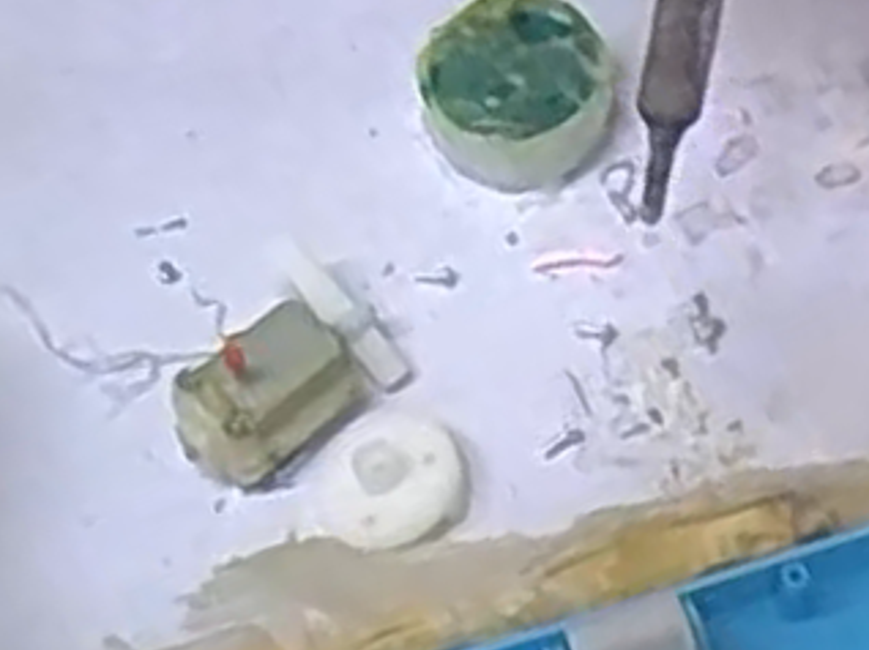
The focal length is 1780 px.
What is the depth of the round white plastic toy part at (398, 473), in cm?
27.8
